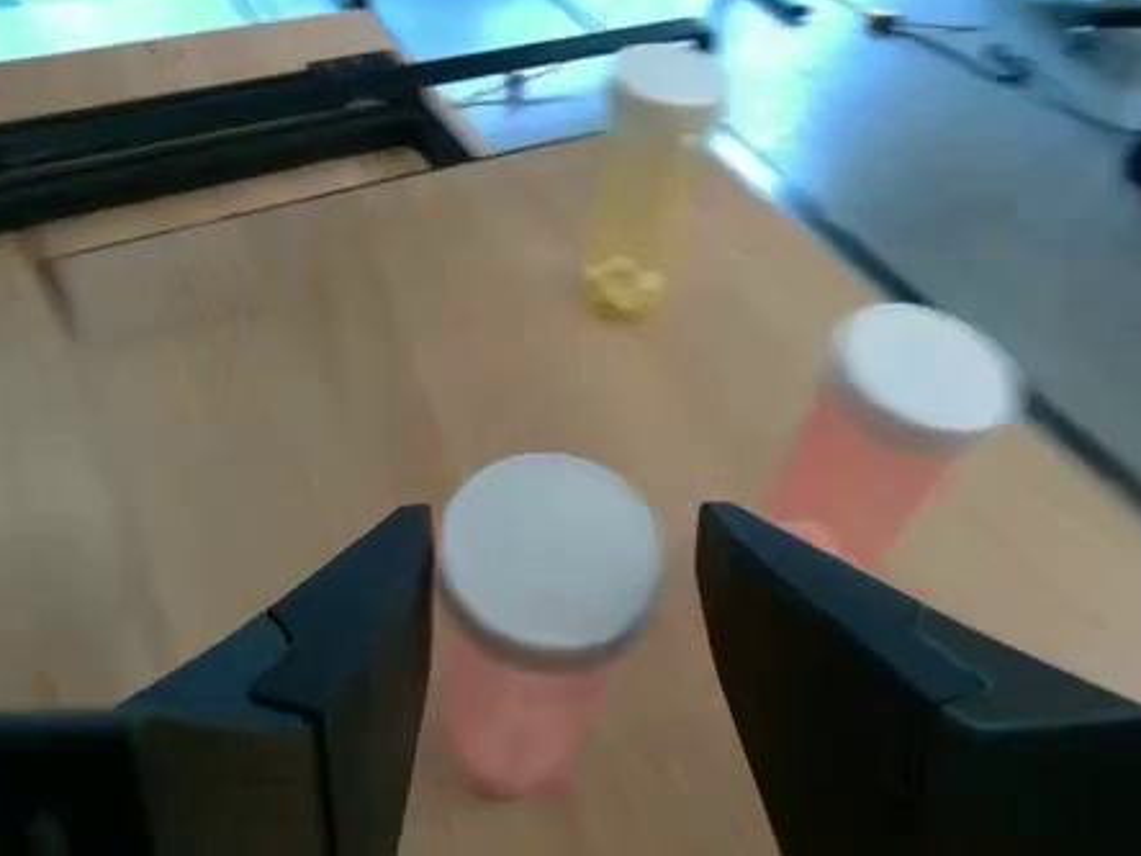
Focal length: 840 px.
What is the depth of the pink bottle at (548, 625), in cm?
9.5
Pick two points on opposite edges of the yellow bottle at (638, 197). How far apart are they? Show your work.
Actual size ≈ 6.5 cm
Endpoints: (606, 316), (679, 48)
Size in pixels = √((679 − 606)² + (316 − 48)²) = 278 px
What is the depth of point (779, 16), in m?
2.70
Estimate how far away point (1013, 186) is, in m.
2.15
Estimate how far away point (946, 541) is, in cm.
17.9
